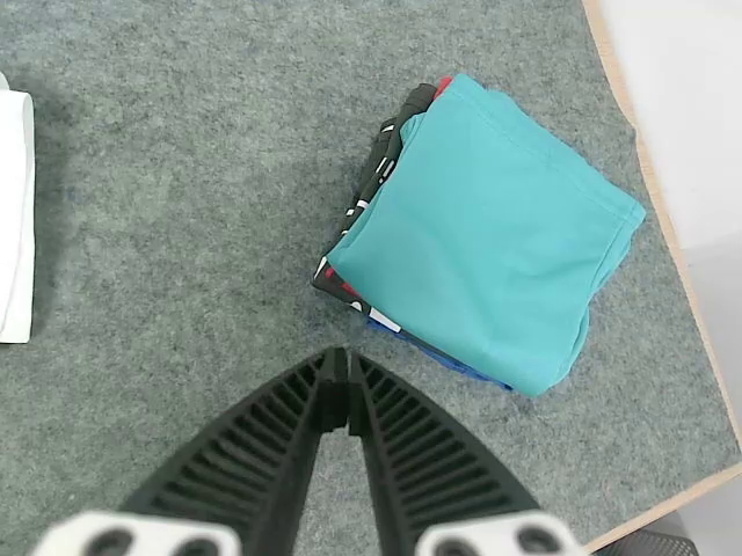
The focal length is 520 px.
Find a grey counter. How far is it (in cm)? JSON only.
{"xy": [175, 116], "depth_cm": 32.6}
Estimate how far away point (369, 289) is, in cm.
28.5
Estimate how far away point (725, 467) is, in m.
0.43
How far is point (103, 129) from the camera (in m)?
0.31
